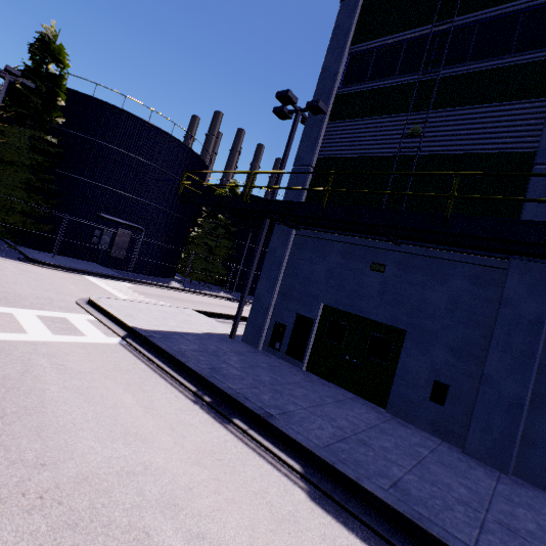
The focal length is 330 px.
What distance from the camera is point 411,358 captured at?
9.40 m

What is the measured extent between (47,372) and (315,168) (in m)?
10.7

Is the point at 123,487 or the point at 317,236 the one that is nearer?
the point at 123,487

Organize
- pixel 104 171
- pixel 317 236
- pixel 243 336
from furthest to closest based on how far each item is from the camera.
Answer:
pixel 104 171, pixel 243 336, pixel 317 236

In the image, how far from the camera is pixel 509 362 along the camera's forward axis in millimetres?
7842

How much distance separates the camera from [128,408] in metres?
6.16

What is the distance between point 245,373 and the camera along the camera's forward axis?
9.31 m

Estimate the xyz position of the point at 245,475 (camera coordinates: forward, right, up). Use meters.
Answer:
(5.21, -0.42, -3.12)

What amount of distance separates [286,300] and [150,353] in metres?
5.23

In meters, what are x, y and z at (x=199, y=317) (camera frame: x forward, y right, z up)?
(15.73, -3.48, -2.08)

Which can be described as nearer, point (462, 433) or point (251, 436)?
point (251, 436)

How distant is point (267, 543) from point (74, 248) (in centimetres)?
2613

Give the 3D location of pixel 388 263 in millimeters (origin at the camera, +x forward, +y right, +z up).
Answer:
(10324, 3642, 328)

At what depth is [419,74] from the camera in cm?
1061

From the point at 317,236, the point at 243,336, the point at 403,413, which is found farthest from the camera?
the point at 243,336

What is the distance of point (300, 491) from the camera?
17.2 ft

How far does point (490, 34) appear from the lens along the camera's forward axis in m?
9.76

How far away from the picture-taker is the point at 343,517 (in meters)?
4.91

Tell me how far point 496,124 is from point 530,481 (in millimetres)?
9030

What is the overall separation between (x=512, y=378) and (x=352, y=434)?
405 centimetres

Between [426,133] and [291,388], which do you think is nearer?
[291,388]

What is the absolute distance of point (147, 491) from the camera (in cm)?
431

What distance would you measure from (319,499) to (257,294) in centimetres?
855
